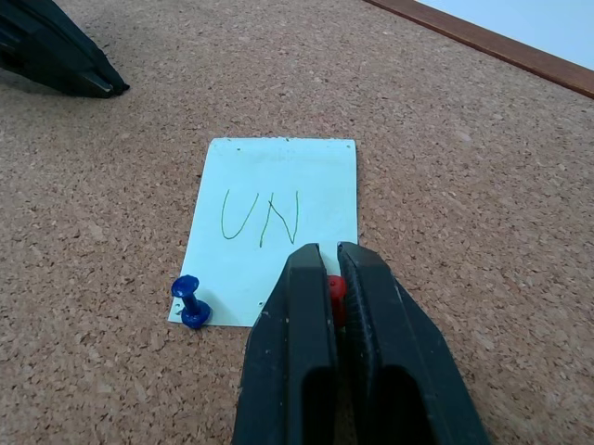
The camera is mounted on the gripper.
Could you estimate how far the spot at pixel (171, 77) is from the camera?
About 16.7 cm.
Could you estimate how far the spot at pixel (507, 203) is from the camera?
About 11.9 cm.
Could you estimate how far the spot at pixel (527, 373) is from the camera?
About 8.7 cm.
